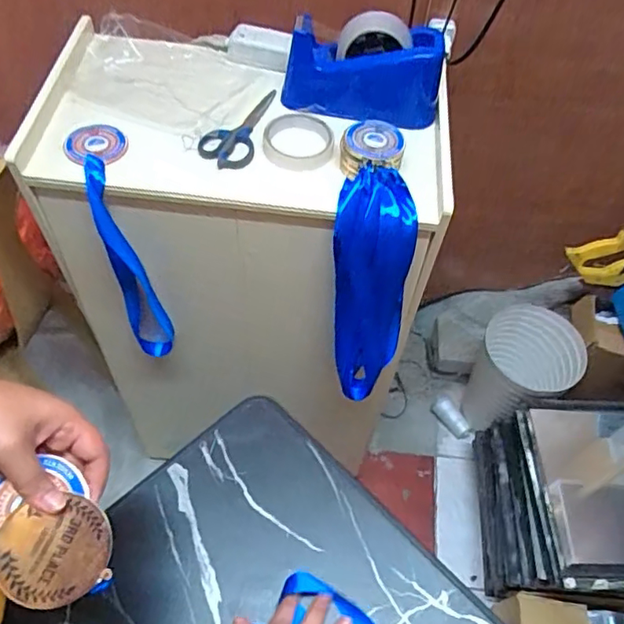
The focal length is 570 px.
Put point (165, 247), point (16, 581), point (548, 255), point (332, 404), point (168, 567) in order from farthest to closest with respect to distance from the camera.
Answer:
point (548, 255), point (332, 404), point (165, 247), point (168, 567), point (16, 581)

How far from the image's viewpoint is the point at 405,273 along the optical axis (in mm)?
772

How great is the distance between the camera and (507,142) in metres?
1.21

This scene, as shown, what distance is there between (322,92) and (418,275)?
29.1cm

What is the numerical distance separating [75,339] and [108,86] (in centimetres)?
52.1

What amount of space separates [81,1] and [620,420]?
4.416ft

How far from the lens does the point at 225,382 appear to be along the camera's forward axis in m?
1.00

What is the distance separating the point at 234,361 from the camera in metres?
0.98

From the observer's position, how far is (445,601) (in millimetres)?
555

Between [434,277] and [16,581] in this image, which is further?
[434,277]

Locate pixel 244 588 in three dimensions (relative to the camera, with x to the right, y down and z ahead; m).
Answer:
(-0.068, 0.277, 0.559)

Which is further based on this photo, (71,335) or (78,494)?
(71,335)

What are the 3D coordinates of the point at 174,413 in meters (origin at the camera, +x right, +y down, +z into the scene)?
(-0.263, 0.196, 1.093)

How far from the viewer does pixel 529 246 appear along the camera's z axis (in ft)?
4.57

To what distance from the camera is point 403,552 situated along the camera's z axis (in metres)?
0.58

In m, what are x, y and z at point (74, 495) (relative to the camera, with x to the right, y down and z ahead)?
(-0.170, 0.132, 0.408)

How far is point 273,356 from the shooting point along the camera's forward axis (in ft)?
3.15

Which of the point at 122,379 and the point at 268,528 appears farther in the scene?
the point at 122,379

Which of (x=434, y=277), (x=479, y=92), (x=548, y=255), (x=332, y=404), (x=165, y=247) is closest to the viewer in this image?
(x=165, y=247)

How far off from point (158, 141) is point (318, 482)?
481 millimetres

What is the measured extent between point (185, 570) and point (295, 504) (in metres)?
0.13

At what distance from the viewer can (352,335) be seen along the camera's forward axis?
842 mm

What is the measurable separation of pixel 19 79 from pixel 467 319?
3.877 ft
